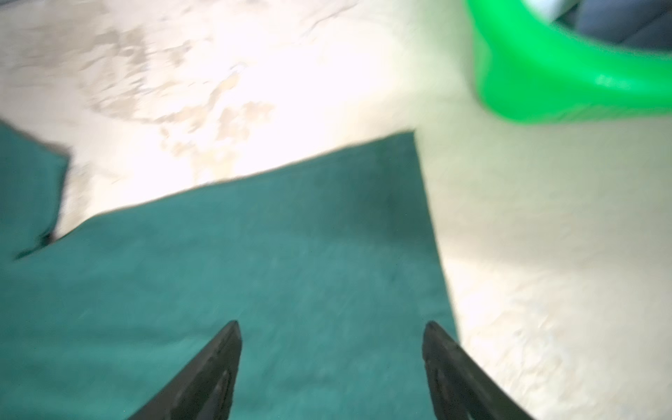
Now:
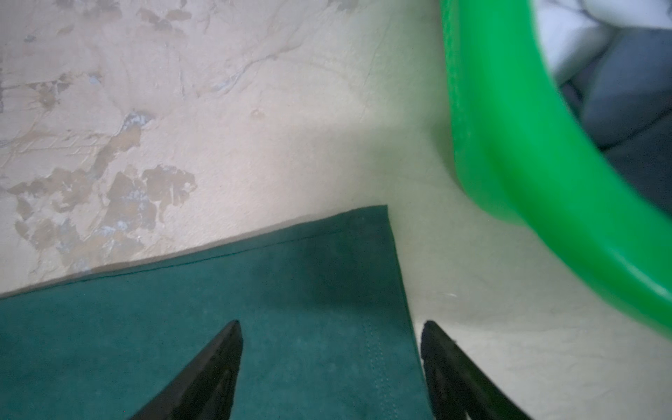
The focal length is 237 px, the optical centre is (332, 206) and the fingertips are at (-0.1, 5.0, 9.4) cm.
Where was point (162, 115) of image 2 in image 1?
[254, 64]
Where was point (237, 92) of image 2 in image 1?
[308, 44]
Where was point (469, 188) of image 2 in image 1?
[487, 97]
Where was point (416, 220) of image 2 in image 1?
[442, 131]
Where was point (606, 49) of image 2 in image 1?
out of view
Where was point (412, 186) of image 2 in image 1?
[440, 105]
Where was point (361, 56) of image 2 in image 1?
[402, 9]
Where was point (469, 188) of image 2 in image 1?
[487, 98]
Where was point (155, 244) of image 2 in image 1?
[250, 152]
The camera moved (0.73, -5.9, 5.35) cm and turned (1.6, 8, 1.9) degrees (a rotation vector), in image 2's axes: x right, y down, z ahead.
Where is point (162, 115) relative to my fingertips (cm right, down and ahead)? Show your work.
Same point in image 1: (254, 64)
Lens distortion: small
Without the rotation = (254, 64) rotated by (-1.6, -8, -1.9) degrees = (212, 68)
Disparity in x = 212 - 162 = 50 px
Pixels from centre = 212 - 332 = -120 px
Depth = (focal length * move right - pixels from centre * move ahead) / disparity = (237 * 0.73 - (-120) * 5.35) / 50 = (173.01 - (-642)) / 50 = 815.01 / 50 = 16.3 cm
Right of the camera: about -11.7 cm
Down from the camera: about -5.9 cm
Offset = (right, down, depth) - fingertips = (-11.7, -5.9, 16.3) - (-0.1, 5.0, 9.4) = (-11.6, -10.9, 6.9) cm
Would the fingertips close on that exact spot? no
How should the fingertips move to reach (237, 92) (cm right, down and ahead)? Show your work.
Same point in image 1: (308, 44)
Lens distortion: small, but non-square pixels can throw off triangulation
Estimated depth: about 15.8 cm
Right of the camera: about -6.3 cm
Down from the camera: about -7.1 cm
Offset = (right, down, depth) - fingertips = (-6.3, -7.1, 15.8) - (-0.1, 5.0, 9.4) = (-6.2, -12.1, 6.4) cm
Would the fingertips close on that exact spot? no
